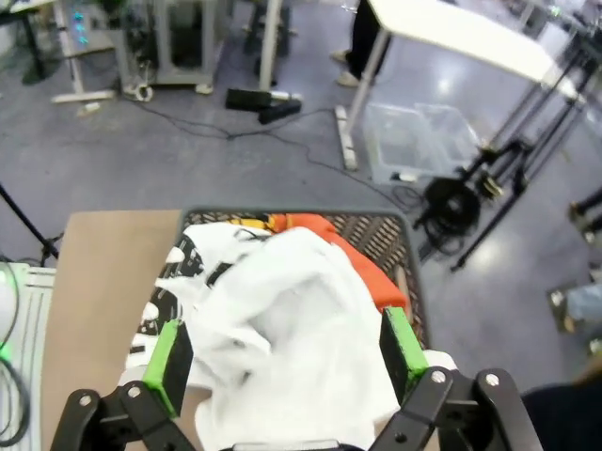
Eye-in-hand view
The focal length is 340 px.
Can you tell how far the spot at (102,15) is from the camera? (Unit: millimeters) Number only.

1919

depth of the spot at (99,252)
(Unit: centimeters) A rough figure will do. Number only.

49

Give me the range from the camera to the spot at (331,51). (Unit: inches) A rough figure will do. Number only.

98

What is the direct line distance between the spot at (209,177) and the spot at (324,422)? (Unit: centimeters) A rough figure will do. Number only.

152

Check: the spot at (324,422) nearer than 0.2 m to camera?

No

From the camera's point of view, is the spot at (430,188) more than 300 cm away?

No

